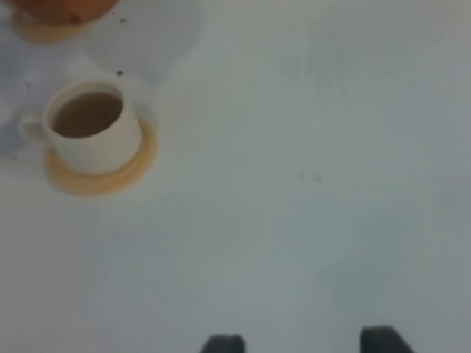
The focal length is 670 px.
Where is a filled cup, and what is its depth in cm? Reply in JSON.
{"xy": [89, 125], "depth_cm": 47.3}
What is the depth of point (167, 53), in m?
0.550
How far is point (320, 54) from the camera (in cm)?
53.5
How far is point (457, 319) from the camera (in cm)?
38.9
